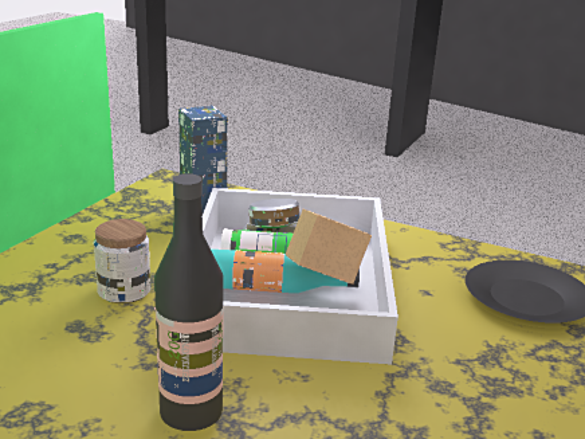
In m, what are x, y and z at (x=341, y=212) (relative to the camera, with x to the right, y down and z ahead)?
(0.088, -0.011, 1.332)

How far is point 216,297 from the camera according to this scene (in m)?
0.80

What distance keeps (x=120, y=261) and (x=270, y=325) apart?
25.0cm

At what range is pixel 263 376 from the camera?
956 mm

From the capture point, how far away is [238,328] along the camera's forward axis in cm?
98.3

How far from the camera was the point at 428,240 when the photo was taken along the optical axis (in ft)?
4.43

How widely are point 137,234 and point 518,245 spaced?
2072 millimetres

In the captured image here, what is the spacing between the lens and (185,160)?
1338 millimetres

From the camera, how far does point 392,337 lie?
3.208ft

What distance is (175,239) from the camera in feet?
2.56

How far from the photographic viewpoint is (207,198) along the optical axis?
52.90 inches

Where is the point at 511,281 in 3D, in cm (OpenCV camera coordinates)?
(35.9, 10.2, 121.8)

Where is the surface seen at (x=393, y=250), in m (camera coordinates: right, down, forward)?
(0.179, 0.055, 1.309)

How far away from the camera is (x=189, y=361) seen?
0.81 metres

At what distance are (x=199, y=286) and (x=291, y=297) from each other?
1.233ft
